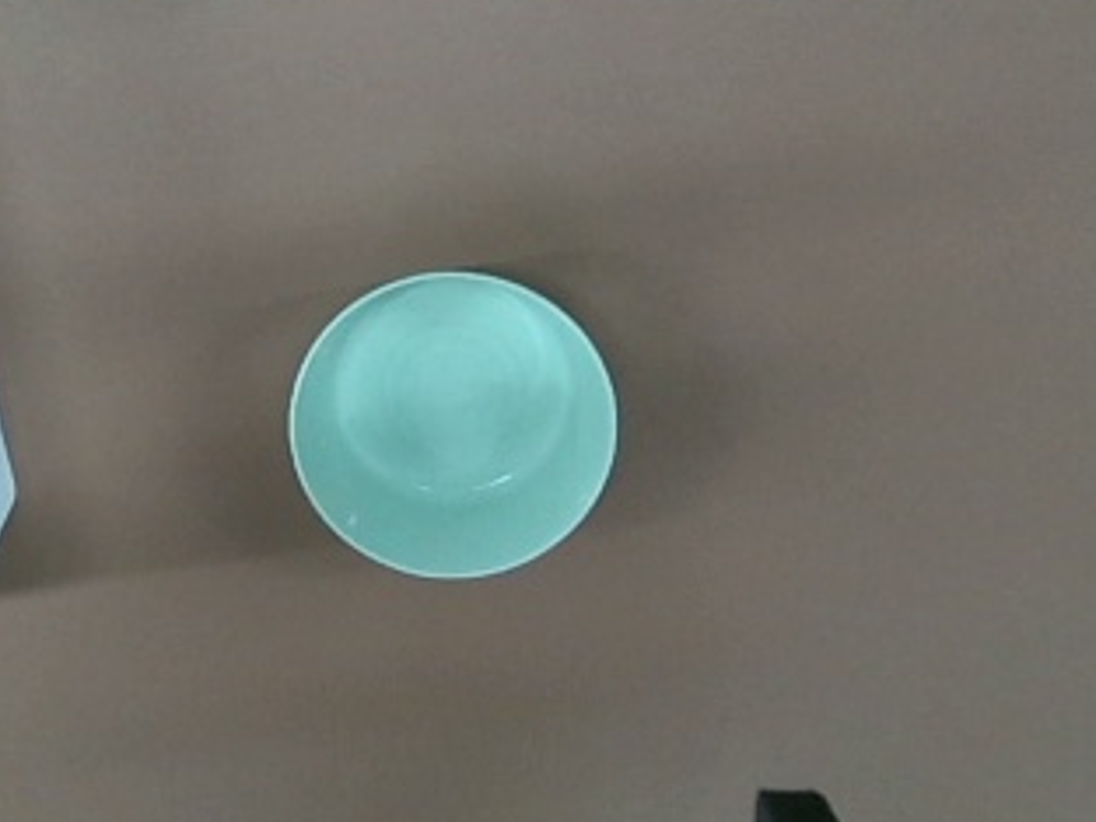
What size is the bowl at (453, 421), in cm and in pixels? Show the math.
Physical span ≈ 12.3 cm
Edges: (292, 426), (614, 426)
Span in the image = 614 − 292 = 322 px
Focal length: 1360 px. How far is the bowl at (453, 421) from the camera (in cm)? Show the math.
Depth = focal length × physical span ÷ span in the image = 1360 × 12.3 ÷ 322 = 52.0 cm
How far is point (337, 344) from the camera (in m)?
0.531
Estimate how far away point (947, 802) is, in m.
0.591
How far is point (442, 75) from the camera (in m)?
0.506
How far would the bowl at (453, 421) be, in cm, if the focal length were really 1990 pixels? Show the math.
Depth = focal length × physical span ÷ span in the image = 1990 × 12.3 ÷ 322 = 76.0 cm
